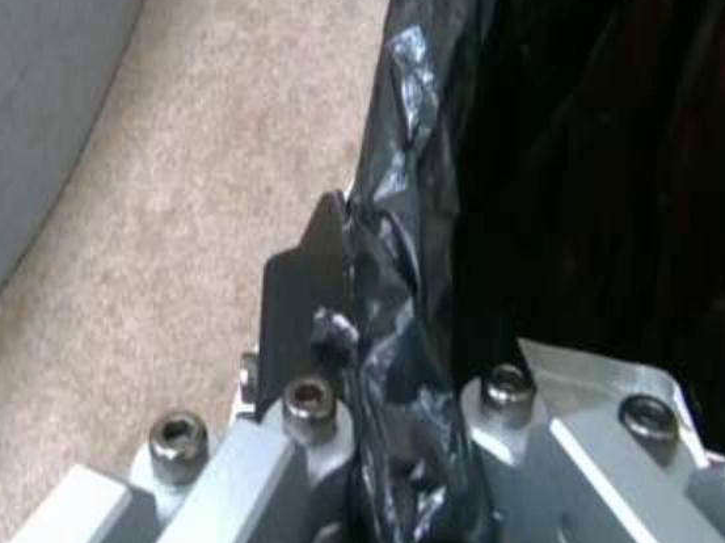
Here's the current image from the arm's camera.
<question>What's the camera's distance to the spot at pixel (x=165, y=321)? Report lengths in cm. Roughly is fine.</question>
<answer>50 cm.</answer>
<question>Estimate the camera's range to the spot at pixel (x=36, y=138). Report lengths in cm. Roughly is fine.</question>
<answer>54 cm.</answer>
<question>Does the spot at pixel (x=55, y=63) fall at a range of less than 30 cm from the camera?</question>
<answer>No.</answer>
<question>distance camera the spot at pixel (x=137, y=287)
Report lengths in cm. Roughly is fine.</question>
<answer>52 cm.</answer>
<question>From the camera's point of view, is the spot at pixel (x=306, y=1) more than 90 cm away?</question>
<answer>No.</answer>
